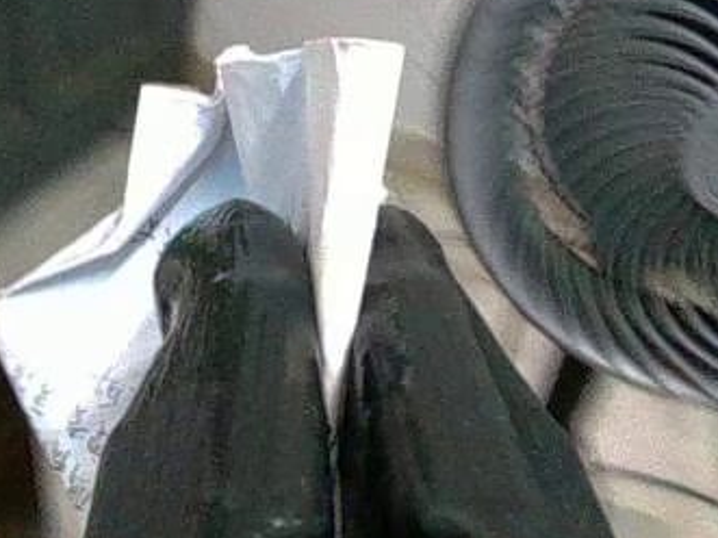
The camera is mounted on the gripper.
From the lens, pixel (508, 424) is about 3 inches away.
Measured from the camera, pixel (437, 402) is 3 inches away.
The range from the camera to pixel (18, 332) is 5 inches.
In the depth comparison of pixel (682, 72) and pixel (213, 374), the closer one is pixel (213, 374).
A string stretched from pixel (508, 424) to pixel (209, 328) would measure 1 inch.
Pixel (209, 328) has a depth from the camera of 3 inches.
The distance between the lens and pixel (326, 218) is 3 inches.
From pixel (18, 332) to pixel (437, 402) it is 3 inches.
